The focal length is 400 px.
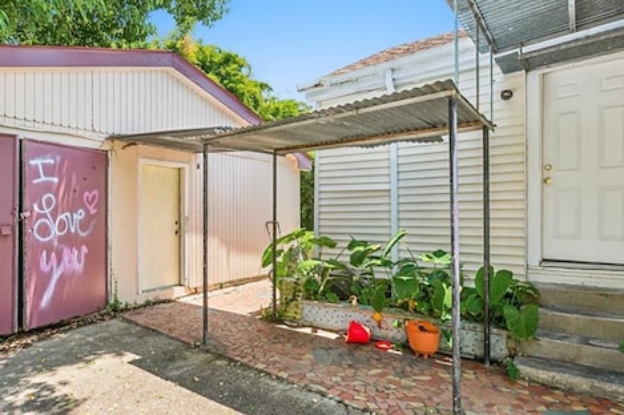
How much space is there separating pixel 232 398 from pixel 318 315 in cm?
199

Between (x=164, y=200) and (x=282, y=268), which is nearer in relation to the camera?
(x=282, y=268)

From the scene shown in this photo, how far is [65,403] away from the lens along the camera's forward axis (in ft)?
9.18

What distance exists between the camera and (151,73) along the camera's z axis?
602 cm

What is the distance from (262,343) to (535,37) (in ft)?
13.6

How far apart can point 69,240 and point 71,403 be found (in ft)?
8.16

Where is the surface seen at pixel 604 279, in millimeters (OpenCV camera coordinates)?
(2712, 688, 4049)

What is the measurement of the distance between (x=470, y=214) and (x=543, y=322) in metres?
1.41

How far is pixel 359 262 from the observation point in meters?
4.64

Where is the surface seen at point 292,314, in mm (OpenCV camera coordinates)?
(-270, 1369, 5043)

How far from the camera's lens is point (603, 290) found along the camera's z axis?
155 inches

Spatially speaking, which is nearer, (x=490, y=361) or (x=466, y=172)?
(x=490, y=361)

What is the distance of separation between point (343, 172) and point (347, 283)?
162 cm

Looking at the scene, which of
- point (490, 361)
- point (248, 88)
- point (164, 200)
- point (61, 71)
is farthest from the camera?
point (248, 88)

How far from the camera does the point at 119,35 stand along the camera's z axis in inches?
304

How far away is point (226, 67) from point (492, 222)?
46.5ft

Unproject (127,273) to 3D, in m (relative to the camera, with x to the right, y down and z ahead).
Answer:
(-2.69, 0.96, 5.51)

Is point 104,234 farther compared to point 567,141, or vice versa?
point 104,234

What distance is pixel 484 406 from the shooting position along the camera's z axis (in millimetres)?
2980

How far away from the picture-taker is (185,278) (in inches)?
254

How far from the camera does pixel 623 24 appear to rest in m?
3.89

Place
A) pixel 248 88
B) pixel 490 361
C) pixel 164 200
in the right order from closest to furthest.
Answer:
1. pixel 490 361
2. pixel 164 200
3. pixel 248 88

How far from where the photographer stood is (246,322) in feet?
16.5
